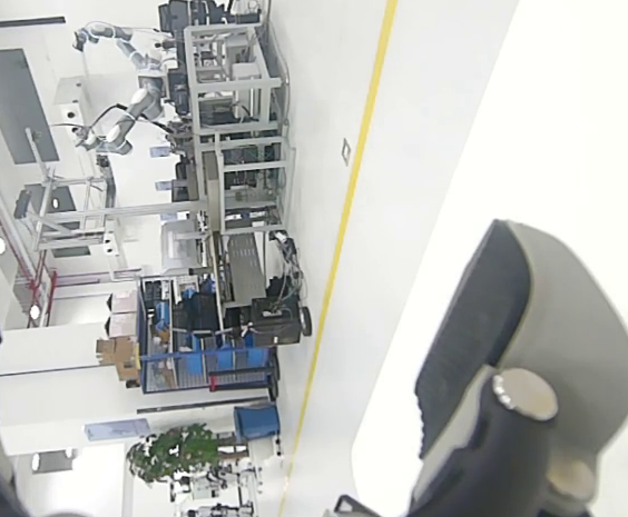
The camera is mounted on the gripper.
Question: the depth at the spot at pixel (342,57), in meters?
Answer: 2.679 m

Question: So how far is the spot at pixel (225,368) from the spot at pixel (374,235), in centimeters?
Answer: 370.2 cm

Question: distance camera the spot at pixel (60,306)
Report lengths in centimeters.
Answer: 670.2 cm

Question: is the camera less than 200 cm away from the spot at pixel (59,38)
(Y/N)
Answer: N

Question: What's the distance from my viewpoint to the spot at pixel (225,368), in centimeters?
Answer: 575.0 cm

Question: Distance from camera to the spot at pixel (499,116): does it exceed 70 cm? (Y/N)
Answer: N

